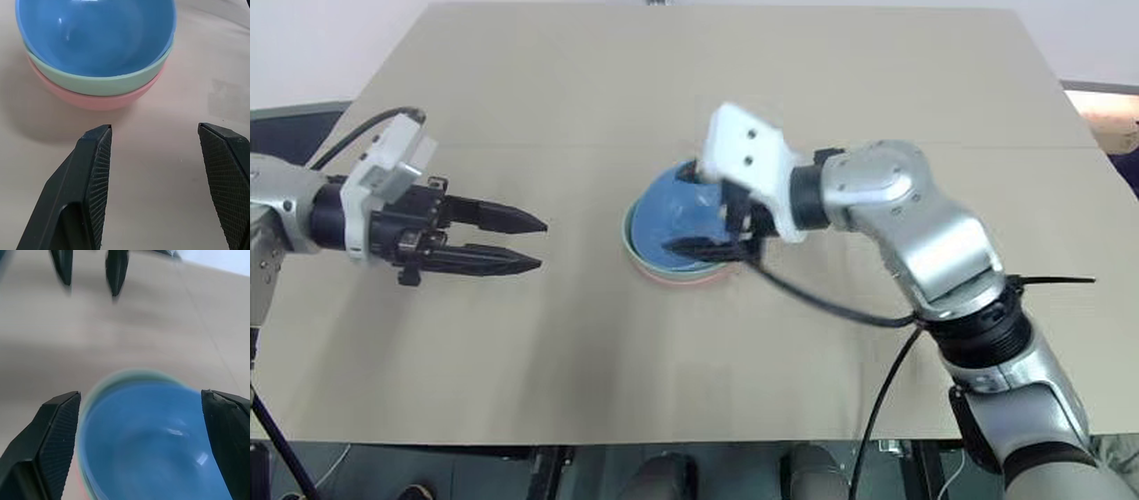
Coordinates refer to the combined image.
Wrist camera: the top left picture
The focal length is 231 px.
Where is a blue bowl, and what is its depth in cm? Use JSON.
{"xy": [94, 20], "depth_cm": 25.3}
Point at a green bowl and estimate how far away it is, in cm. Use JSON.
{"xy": [101, 82], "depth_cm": 16.6}
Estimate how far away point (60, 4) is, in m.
0.23
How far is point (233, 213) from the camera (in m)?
0.07
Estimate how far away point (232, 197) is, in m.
0.07
